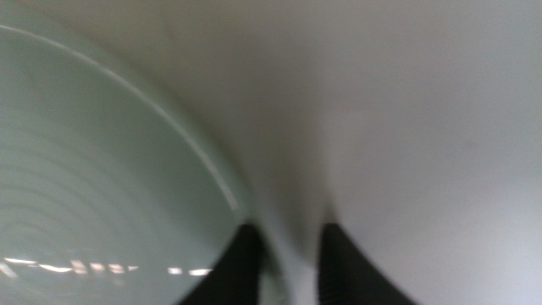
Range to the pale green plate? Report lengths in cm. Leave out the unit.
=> 11.8
